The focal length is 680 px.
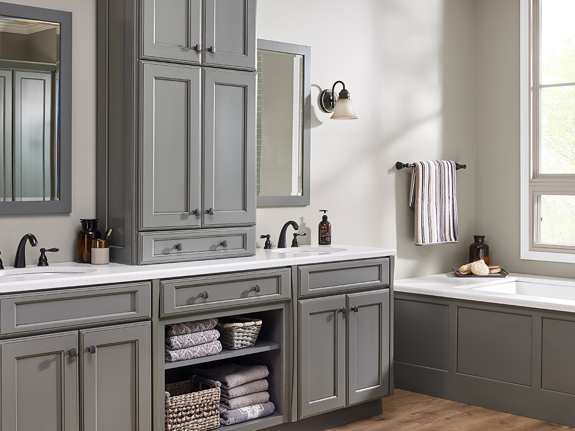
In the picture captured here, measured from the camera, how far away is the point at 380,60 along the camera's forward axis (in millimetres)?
4394

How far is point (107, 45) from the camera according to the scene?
3.09 meters

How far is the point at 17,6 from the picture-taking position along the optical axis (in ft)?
9.57

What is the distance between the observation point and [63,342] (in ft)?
8.40

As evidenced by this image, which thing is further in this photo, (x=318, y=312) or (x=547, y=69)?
(x=547, y=69)

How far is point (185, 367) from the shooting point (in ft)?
11.1

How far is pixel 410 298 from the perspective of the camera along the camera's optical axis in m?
4.25

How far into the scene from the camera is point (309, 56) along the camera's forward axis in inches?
155

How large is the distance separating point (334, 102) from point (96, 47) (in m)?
1.46

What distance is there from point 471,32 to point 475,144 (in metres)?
0.84

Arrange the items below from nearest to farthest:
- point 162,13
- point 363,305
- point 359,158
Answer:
1. point 162,13
2. point 363,305
3. point 359,158

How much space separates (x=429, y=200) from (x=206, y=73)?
2.03m

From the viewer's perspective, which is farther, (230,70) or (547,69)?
(547,69)

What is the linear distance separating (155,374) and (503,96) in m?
3.35

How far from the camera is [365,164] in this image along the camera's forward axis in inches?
170

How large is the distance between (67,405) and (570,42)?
3985 millimetres

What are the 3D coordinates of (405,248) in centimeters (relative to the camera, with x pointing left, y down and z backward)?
(-80, 23, -459)

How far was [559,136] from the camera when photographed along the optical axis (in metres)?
4.73

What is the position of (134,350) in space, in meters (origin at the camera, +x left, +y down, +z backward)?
(0.62, 0.54, -2.76)

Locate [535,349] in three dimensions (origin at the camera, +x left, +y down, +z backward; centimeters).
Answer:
(-138, 75, -371)

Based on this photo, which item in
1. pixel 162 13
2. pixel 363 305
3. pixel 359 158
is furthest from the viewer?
pixel 359 158

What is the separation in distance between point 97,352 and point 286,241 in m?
1.48

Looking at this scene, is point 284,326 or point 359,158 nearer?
point 284,326
